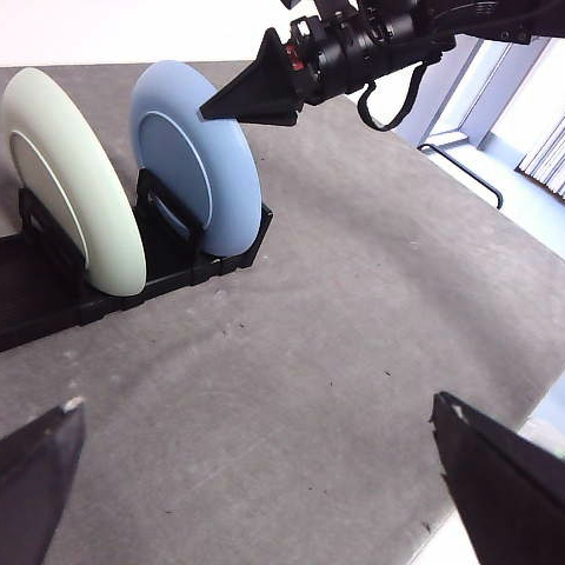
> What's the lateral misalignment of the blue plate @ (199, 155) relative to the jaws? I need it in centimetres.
left 5.3 centimeters
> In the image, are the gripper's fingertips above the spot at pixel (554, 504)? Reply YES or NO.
YES
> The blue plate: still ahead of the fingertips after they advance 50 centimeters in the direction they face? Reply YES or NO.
NO
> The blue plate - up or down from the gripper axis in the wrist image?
up
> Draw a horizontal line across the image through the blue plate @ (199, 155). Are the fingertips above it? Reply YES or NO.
NO
